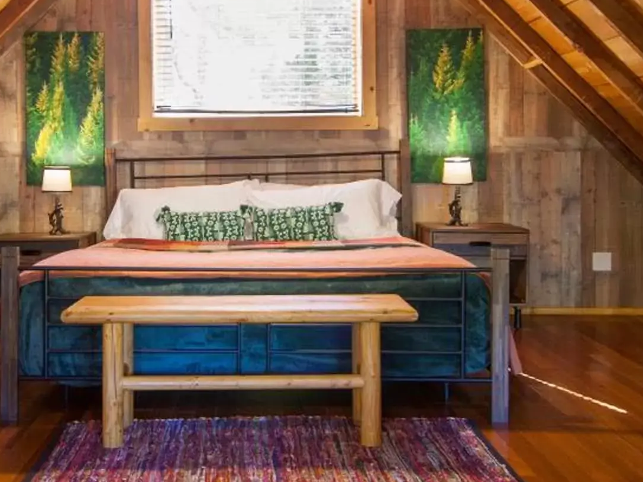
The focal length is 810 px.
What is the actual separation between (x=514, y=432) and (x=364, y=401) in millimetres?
725

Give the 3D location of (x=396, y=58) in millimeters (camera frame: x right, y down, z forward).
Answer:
(554, -1423, 6205)

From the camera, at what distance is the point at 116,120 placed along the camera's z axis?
6001 millimetres

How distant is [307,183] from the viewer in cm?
618

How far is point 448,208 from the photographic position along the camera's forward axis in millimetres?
6313

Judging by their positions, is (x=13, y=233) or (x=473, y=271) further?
(x=13, y=233)

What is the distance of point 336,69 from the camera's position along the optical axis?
20.2 ft

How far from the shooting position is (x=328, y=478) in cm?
315

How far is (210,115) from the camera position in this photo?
6.05 meters

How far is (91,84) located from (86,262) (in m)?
2.27

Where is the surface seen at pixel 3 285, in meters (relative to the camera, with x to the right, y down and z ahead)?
(-1.50, 0.21, 3.71)

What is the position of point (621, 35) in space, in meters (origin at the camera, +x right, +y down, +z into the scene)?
(1.58, -1.11, 4.39)

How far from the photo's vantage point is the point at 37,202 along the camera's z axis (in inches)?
236

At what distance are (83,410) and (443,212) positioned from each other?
333 cm

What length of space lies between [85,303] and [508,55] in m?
4.13

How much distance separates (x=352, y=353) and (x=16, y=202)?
10.7 ft

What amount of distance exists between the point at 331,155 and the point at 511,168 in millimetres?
1390

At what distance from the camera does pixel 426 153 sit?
20.5 ft

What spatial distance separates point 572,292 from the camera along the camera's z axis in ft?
21.2
